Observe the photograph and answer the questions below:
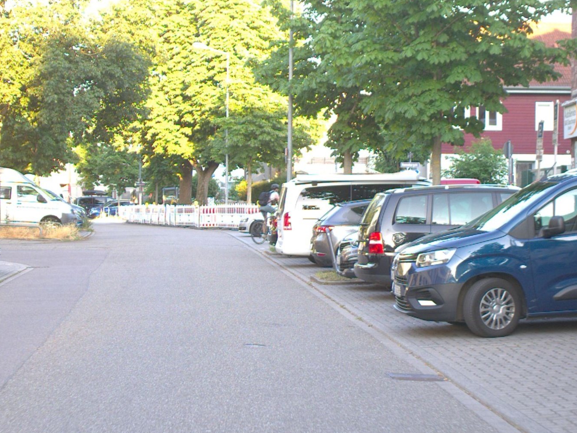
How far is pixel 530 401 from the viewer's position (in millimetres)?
11562

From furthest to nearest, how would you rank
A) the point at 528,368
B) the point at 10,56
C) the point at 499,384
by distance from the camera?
1. the point at 10,56
2. the point at 528,368
3. the point at 499,384

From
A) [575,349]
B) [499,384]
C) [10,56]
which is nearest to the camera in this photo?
[499,384]

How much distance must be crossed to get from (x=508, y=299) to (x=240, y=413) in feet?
19.1

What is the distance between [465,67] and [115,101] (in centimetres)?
3059

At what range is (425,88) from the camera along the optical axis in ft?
85.4

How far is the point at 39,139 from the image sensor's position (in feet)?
209

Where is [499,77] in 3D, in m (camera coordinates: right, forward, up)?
(3.69, 26.00, 2.42)

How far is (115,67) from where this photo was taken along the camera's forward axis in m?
49.1

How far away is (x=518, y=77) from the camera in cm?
2605

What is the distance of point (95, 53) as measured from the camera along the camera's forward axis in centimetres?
5037

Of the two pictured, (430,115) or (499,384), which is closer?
(499,384)

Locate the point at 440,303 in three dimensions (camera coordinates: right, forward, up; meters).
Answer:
(1.64, 15.99, -0.93)

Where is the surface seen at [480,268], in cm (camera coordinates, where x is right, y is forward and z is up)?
(205, 1582, -55)

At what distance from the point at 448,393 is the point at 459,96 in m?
14.2

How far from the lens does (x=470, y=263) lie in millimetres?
15861

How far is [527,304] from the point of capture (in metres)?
15.9

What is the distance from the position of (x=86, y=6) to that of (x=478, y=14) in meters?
29.1

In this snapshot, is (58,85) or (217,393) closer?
(217,393)

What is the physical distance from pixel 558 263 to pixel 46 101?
119 feet

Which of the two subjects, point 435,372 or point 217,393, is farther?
point 435,372

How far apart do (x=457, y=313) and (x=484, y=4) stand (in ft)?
33.5

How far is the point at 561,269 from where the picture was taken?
15.8 meters
